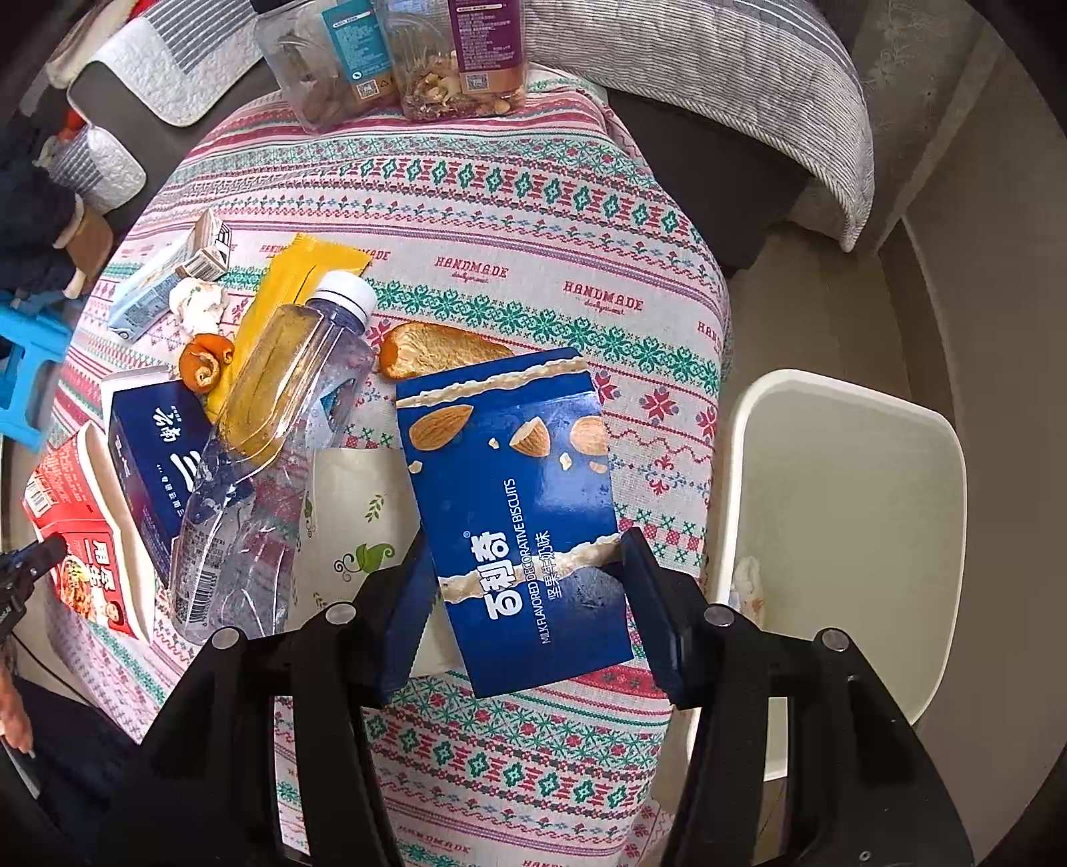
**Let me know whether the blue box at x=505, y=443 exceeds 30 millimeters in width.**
yep

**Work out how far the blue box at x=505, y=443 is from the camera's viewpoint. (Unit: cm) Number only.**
11

